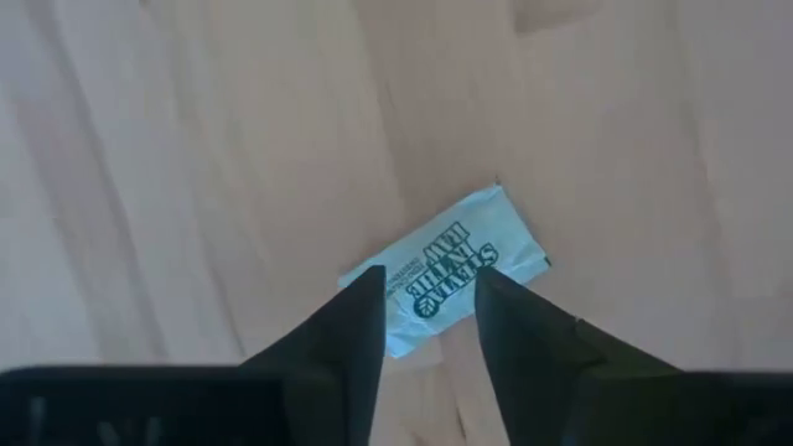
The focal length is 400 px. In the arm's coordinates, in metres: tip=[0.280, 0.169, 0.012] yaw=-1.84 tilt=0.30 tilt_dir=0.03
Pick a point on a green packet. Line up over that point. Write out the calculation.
Green packet: pixel (475, 237)
Where the gripper would land: (435, 282)
Error right in the picture ≈ 0.012 m
Error up in the picture ≈ 0.014 m
Picture right, in the arm's axes = (cos(yaw), sin(yaw)) = (cos(-1.84), sin(-1.84)) = (-0.266, -0.964)
Picture up, in the arm's axes = (-sin(yaw), cos(yaw)) = (0.964, -0.266)
Move = error right * picture right + error up * picture up = 0.012 * (-0.266, -0.964) + 0.014 * (0.964, -0.266) = (0.010, -0.015) m
Goal = tip + move = (0.280, 0.169) + (0.010, -0.015) = (0.290, 0.154) m
Length of the move = sqrt(0.010^2 + (-0.015)^2) = 0.018 m
Lined up already (within 0.02 m)? 0.018 < 0.02, so yes
